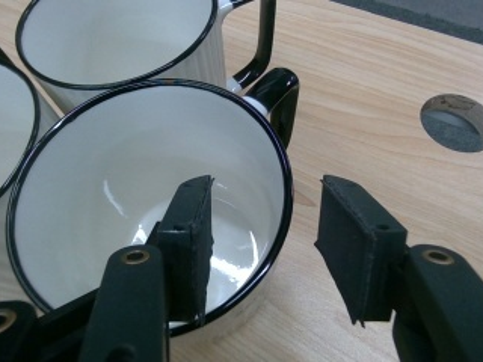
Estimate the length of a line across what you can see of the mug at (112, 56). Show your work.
True size ≈ 13.3 cm
Edge pixels: (20, 56), (269, 56)
Size in the image = 269 - 20 = 249 px
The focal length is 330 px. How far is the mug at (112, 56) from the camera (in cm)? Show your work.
Distance from the camera = focal length × true size / size in the image = 330 × 13.3 / 249 = 17.6 cm
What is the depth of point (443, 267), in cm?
6.4
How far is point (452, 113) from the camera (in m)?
0.246
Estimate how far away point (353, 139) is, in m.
0.219
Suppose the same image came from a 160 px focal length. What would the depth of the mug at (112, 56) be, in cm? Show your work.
Distance from the camera = focal length × true size / size in the image = 160 × 13.3 / 249 = 8.5 cm
